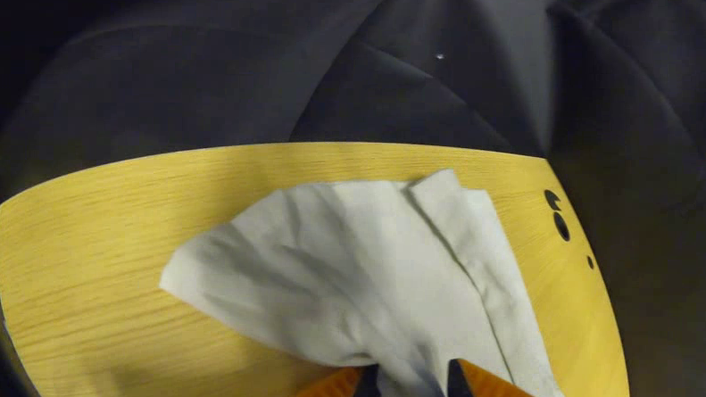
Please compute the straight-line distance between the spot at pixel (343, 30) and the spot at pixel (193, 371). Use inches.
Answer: 20.4 inches
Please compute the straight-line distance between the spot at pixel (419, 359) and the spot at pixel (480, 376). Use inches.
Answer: 1.6 inches
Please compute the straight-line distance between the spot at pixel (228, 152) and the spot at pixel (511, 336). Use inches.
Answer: 9.4 inches
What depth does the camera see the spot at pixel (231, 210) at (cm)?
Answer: 13.9 centimetres
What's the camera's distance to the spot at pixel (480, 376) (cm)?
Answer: 8.9 centimetres
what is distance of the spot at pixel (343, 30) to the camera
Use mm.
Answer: 409 millimetres
